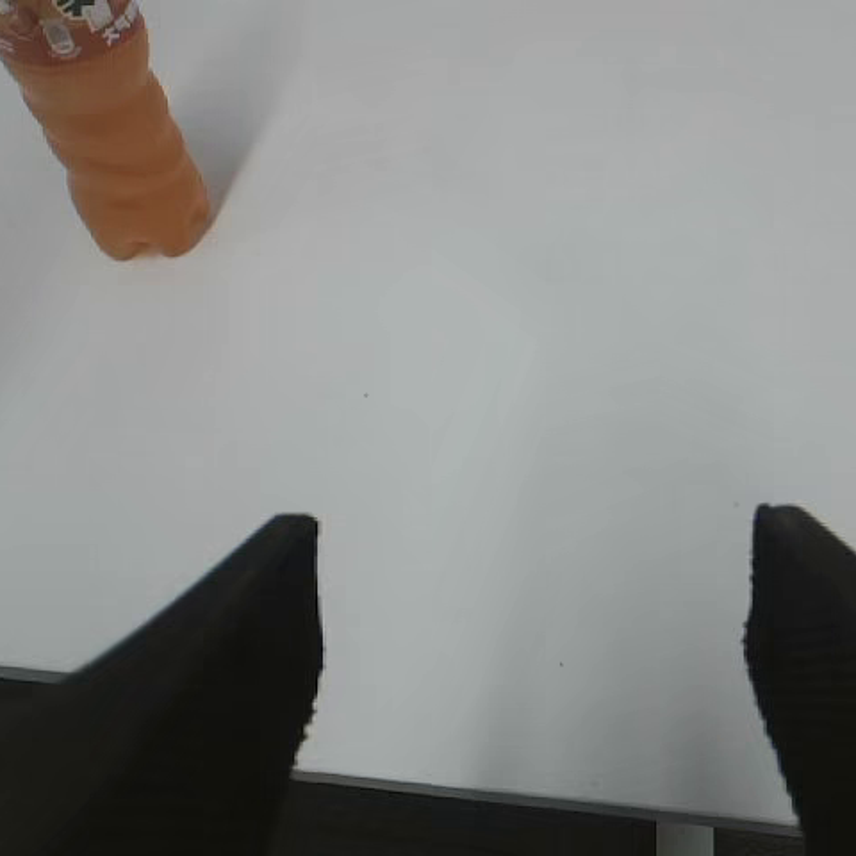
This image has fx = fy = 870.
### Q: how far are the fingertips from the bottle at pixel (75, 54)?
About 0.307 m.

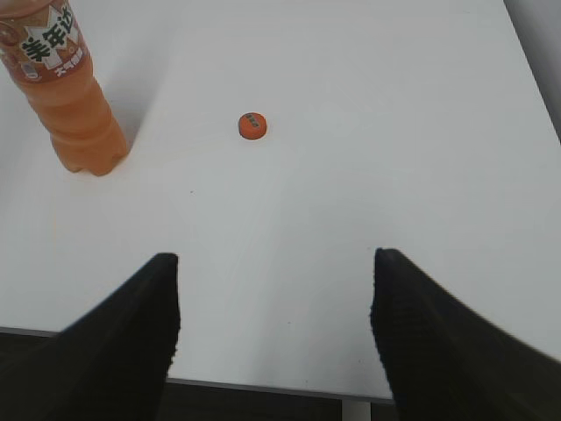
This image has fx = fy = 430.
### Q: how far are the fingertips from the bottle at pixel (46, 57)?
About 0.282 m.

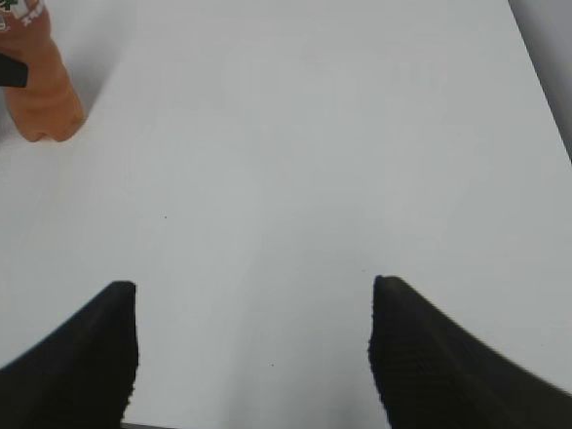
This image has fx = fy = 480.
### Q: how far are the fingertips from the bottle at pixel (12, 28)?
About 0.307 m.

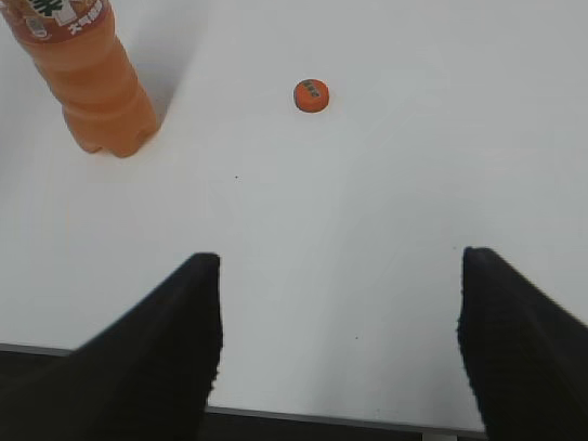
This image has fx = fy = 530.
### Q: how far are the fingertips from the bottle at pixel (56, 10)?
About 0.283 m.

